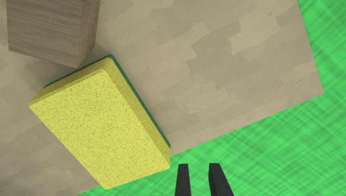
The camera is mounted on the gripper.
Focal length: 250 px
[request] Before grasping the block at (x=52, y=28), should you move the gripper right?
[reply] No.
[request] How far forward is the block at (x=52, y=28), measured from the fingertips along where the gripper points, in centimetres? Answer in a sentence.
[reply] Projected onto the approach axis, the distance from the fingertips to the block at (x=52, y=28) comes to 8.0 cm.
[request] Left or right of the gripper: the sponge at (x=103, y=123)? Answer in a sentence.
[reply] In this image, the sponge at (x=103, y=123) sits on the gripper's left.
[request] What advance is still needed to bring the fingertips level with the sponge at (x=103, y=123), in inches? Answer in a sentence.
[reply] The axial distance from the jaws to the sponge at (x=103, y=123) is 3.6 in.
